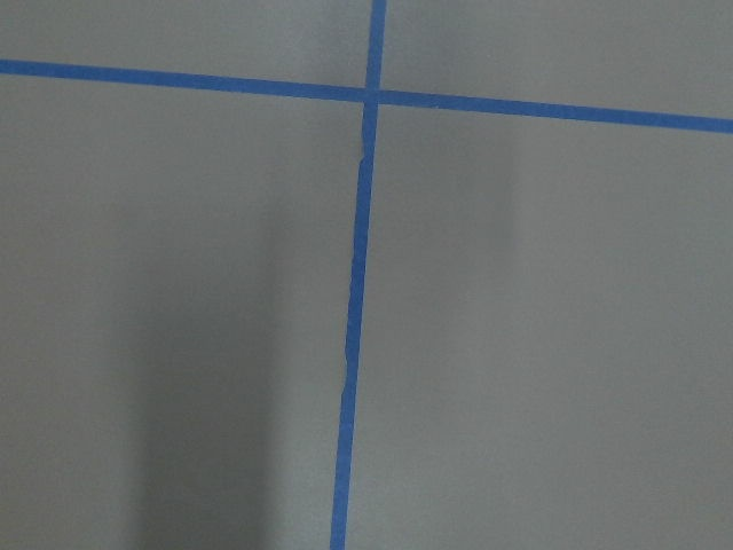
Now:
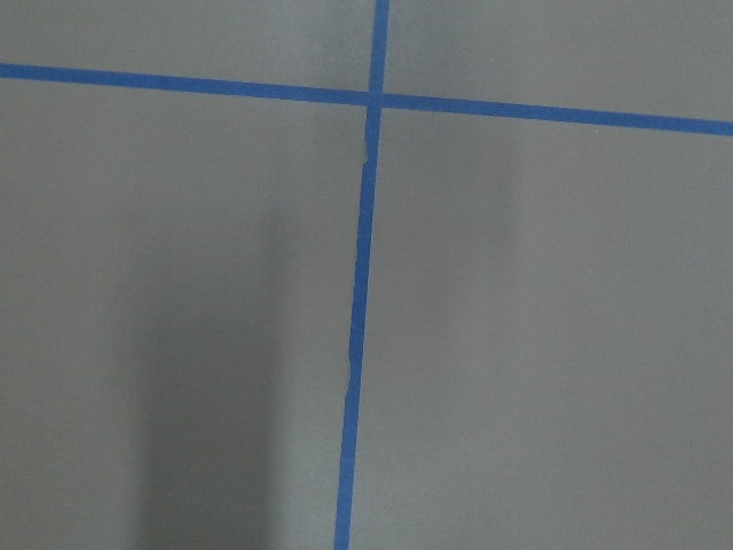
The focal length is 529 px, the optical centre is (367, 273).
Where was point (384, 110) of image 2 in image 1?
[381, 107]
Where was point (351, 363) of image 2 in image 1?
[347, 361]
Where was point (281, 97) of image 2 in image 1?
[277, 94]
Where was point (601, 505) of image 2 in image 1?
[598, 503]
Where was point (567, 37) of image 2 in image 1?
[565, 33]
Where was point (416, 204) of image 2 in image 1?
[413, 201]
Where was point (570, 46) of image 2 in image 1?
[569, 43]
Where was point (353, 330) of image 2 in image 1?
[349, 328]
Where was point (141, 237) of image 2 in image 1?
[137, 234]
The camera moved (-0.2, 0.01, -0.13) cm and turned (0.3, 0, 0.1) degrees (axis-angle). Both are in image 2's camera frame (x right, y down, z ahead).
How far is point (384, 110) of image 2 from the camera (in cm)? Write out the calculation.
Match in image 1: (381, 107)
Lens distortion: small
Corrected for the turn = (381, 107) rotated by (-0.3, 0, -0.1) degrees = (381, 110)
Disparity in x = 381 − 384 = -3 px, too small to triangulate
Depth by eye ≈ 37.2 cm
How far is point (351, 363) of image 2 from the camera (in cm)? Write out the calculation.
Match in image 1: (347, 361)
Lens distortion: small
Corrected for the turn = (347, 361) rotated by (-0.3, 0, -0.1) degrees = (347, 364)
Disparity in x = 347 − 351 = -4 px, too small to triangulate
Depth by eye ≈ 36.5 cm
